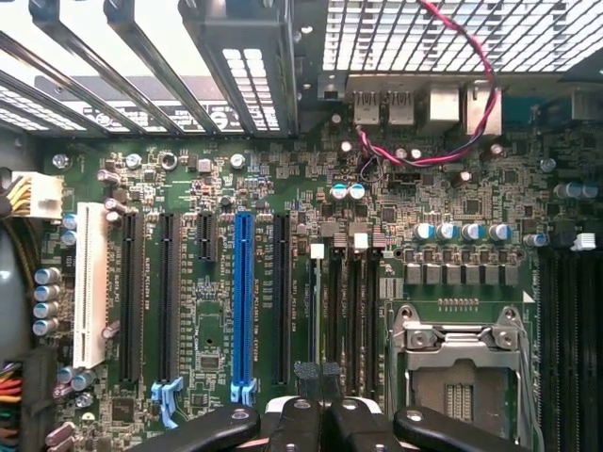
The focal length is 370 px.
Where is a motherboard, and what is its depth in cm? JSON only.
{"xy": [239, 261], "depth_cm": 19.5}
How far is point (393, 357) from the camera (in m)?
0.20
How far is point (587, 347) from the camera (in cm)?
19.7
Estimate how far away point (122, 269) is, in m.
0.20
